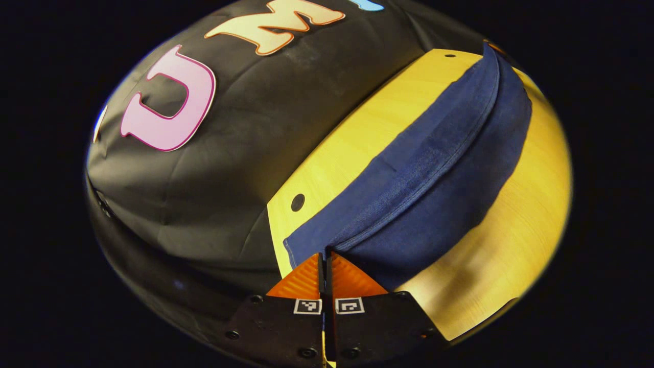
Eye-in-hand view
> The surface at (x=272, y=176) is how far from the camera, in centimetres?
~53.8 centimetres
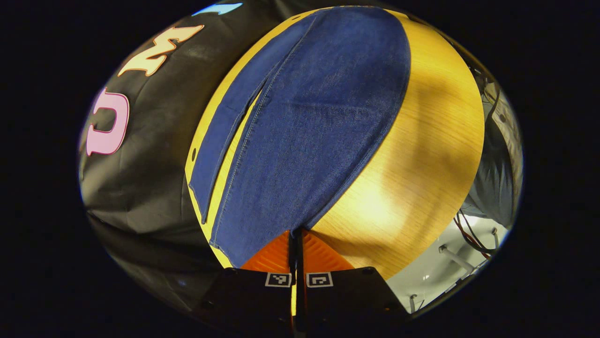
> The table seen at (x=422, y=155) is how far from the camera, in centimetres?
~9.2 centimetres
